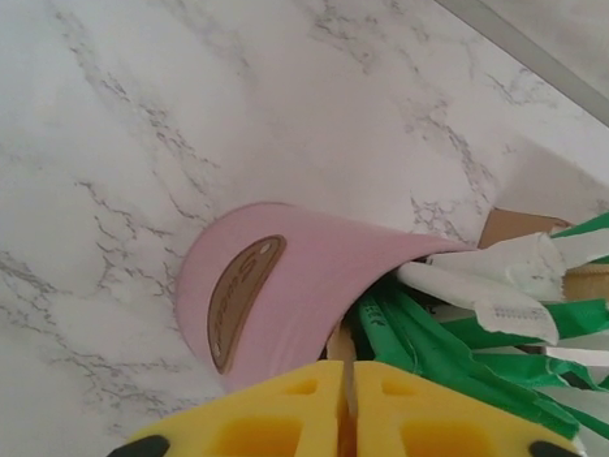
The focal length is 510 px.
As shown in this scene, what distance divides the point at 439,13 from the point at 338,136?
4.45 inches

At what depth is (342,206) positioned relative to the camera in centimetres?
31.8

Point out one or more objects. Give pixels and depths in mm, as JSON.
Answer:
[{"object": "thin tan stirrer", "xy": [345, 343], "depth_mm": 140}]

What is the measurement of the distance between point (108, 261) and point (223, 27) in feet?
0.442

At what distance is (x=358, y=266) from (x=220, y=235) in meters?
0.123

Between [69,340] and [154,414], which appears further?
[154,414]

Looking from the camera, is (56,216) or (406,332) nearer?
(406,332)

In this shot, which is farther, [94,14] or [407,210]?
[407,210]

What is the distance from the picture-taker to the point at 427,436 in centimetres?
6.9

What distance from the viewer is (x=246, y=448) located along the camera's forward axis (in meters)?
0.073

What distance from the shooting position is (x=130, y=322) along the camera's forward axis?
10.66 inches

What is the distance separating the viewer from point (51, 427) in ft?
0.856

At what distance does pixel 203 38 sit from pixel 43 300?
0.153 metres

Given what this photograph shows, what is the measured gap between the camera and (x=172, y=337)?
0.924 ft

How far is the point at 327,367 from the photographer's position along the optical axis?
85mm

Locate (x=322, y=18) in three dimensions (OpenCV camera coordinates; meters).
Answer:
(0.011, -0.122, 0.296)

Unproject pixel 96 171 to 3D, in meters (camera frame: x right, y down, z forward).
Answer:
(-0.101, -0.028, 0.255)

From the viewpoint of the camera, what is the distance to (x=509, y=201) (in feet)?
1.254
